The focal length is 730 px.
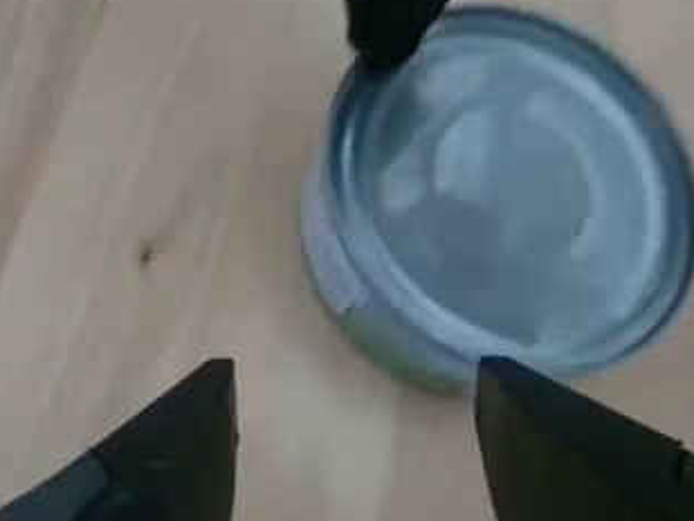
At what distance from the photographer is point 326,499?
15.8cm

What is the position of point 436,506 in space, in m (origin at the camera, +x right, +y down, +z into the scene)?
(0.020, 0.055, 0.163)

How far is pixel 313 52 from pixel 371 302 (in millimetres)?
81

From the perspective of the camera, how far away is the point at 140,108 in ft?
0.58

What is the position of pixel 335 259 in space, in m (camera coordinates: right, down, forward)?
(-0.003, 0.000, 0.153)

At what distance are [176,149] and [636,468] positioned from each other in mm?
133

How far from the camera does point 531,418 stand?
0.09 metres

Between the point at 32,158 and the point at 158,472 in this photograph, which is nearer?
the point at 158,472

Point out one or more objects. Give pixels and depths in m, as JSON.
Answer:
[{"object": "tin", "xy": [508, 192], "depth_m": 0.161}]

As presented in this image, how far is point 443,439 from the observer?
0.555 ft

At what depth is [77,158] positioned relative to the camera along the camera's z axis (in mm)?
169

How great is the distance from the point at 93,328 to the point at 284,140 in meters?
0.07

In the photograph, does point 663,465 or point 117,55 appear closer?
point 663,465

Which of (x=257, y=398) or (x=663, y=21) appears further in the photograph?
(x=663, y=21)

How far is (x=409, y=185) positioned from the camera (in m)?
0.16

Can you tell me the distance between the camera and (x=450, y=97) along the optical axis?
0.16m

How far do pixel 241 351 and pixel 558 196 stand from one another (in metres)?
0.08

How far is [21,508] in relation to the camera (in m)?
0.06
